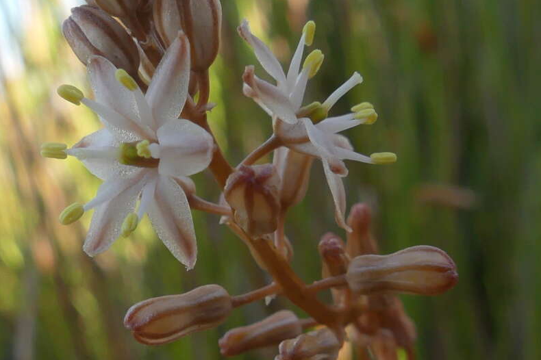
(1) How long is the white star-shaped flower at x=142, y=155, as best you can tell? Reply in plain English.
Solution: At its longest, the white star-shaped flower at x=142, y=155 measures roughly 0.8 in.
